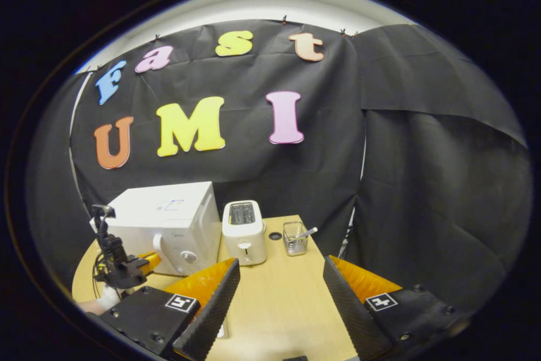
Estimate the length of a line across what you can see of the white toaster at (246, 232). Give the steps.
Physical span: about 12.5 cm
Edges: (222, 233), (263, 232)
Span in the image = sqrt((263 - 222)^2 + (233 - 232)^2) = 41 px
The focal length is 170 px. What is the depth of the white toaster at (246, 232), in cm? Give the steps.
Depth = focal length * physical span / span in the image = 170 * 12.5 / 41 = 51.8 cm
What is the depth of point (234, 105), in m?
0.690
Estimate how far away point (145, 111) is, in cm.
55.3
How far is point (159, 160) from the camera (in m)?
0.680
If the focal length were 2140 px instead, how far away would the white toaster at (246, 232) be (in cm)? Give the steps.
Depth = focal length * physical span / span in the image = 2140 * 12.5 / 41 = 652.4 cm
